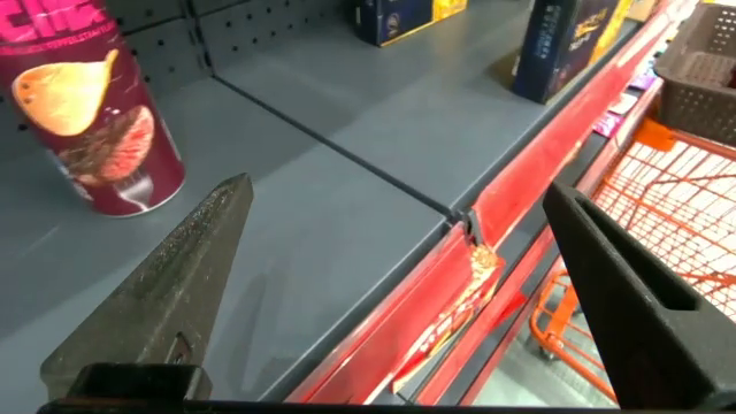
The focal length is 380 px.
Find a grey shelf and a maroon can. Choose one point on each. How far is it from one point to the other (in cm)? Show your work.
Grey shelf: at (380, 127), depth ≈ 31.0 cm
Maroon can: at (99, 115), depth ≈ 20.4 cm
Difference in the image plane ≈ 15.8 cm
Depth difference = 31.0 - 20.4 = 10.6 cm
Total distance = √(difference in the image plane² + depth difference²) = √(15.8² + 10.6²) = 19.0 cm
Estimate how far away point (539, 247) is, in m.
0.813
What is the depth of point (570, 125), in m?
0.334
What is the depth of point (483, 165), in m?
0.277
